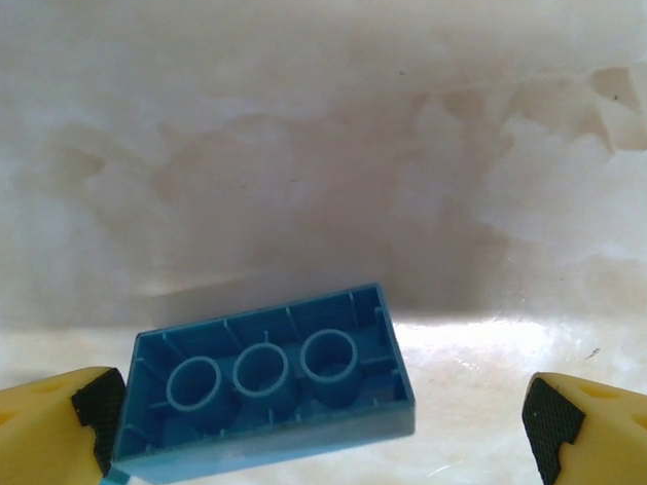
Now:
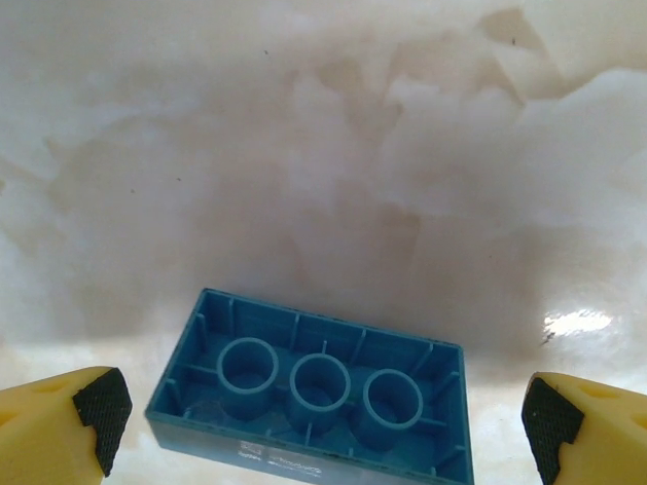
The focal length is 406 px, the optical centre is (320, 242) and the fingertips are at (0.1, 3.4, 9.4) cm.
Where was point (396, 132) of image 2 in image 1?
[504, 161]
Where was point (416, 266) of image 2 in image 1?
[496, 281]
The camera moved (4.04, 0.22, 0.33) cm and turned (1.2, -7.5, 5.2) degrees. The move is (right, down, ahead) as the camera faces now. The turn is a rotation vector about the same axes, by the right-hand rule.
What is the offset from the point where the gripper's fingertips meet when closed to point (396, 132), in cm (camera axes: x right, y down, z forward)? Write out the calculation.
Match in image 1: (504, 161)
Lens distortion: small
Without the rotation = (504, 161) rotated by (-1.2, 7.5, -5.2) degrees = (563, 144)
Shift in x = 563 - 396 = 167 px
Pixels from centre = 563 - 320 = 243 px
Depth = (focal length * move right - pixels from centre * move ahead) / shift = (406 * 4.04 - 243 * 0.33) / 167 = (1640.24 - 80.19) / 167 = 1560.05 / 167 = 9.3 cm
Right of the camera = (x - centre x) * depth / focal length = (396 - 320) * 9.3 / 406 = 1.7 cm
Down from the camera = (y - centre y) * depth / focal length = (132 - 242) * 9.3 / 406 = -2.5 cm
Offset = (right, down, depth) - fingertips = (1.7, -2.5, 9.3) - (0.1, 3.4, 9.4) = (1.6, -5.9, -0.1) cm
Would closing now pinch that exact spot? no
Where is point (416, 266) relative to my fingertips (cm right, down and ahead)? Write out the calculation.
Match in image 1: (496, 281)
Lens distortion: small
Without the rotation = (496, 281) rotated by (-1.2, 7.5, -5.2) degrees = (567, 273)
Shift in x = 567 - 416 = 151 px
Pixels from centre = 567 - 320 = 247 px
Depth = (focal length * move right - pixels from centre * move ahead) / shift = (406 * 4.04 - 247 * 0.33) / 151 = (1640.24 - 81.51) / 151 = 1558.73 / 151 = 10.3 cm
Right of the camera = (x - centre x) * depth / focal length = (416 - 320) * 10.3 / 406 = 2.4 cm
Down from the camera = (y - centre y) * depth / focal length = (266 - 242) * 10.3 / 406 = 0.6 cm
Offset = (right, down, depth) - fingertips = (2.4, 0.6, 10.3) - (0.1, 3.4, 9.4) = (2.3, -2.8, 0.9) cm
Would closing now pinch that exact spot? no
